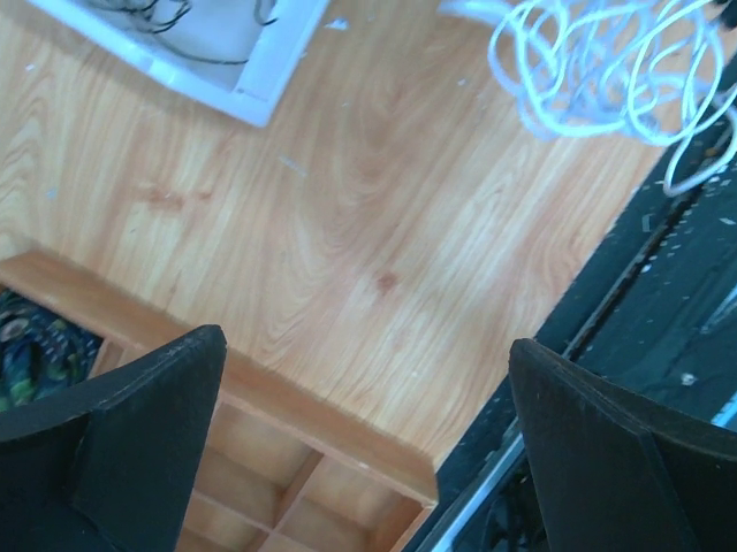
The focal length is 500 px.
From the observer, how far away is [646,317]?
0.36 meters

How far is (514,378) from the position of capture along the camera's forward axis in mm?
142

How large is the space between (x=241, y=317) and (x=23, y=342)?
141 millimetres

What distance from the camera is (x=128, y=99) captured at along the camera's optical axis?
332mm

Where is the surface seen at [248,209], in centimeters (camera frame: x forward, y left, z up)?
(35.0, 8.5, 4.6)

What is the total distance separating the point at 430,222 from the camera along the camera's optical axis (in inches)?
13.68

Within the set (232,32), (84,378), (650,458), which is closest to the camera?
(650,458)

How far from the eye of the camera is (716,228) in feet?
1.12

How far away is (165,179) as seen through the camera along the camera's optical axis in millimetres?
346

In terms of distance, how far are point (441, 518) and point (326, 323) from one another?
0.682ft

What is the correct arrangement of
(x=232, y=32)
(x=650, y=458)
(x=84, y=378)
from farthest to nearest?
(x=84, y=378) > (x=232, y=32) > (x=650, y=458)

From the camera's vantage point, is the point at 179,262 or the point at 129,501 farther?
the point at 179,262

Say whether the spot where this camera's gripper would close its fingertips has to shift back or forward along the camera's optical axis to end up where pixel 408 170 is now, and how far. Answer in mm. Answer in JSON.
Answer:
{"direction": "forward", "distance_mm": 189}

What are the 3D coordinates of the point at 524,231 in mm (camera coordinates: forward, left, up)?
(347, -108, 31)

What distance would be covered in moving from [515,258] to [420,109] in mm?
121

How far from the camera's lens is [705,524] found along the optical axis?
6.2 centimetres

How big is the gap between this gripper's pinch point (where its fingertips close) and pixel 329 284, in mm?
216

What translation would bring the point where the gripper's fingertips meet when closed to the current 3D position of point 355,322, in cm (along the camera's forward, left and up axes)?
(22.2, 0.9, -1.5)

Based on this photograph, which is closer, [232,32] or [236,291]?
[232,32]

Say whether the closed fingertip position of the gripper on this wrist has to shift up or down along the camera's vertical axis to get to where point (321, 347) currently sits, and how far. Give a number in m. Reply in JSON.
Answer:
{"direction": "down", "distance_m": 0.035}

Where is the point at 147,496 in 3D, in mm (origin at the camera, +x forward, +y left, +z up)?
(100, 45, -45)

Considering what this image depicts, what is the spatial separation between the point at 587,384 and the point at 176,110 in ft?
1.04

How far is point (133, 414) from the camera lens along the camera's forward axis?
9.3cm

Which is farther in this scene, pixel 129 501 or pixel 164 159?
pixel 164 159

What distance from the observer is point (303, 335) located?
375 millimetres

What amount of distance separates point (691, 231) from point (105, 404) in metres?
0.38

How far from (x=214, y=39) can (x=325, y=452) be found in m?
0.28
